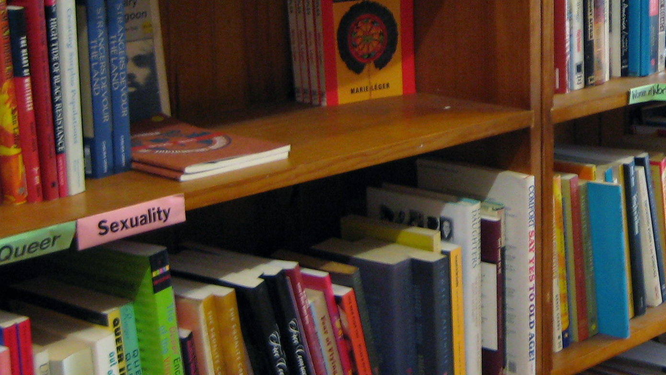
Out of the blue book seen at x=90, y=53 and the aboriginal peoples book seen at x=351, y=14, the one further from the camera is the aboriginal peoples book.
Judging by eye, pixel x=211, y=97 is 6.8 ft from the camera.
Seen from the camera, the white book seen at x=65, y=47 lies at a depth of 5.5 ft.
